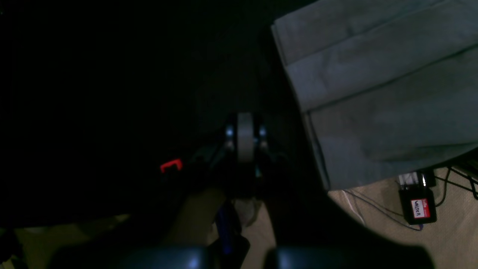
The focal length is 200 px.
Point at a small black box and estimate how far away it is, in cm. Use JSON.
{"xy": [416, 203], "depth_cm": 74.7}
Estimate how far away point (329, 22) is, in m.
0.182
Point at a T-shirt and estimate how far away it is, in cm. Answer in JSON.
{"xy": [377, 86], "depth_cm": 17.6}
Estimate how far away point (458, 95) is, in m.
0.158
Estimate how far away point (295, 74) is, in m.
0.189
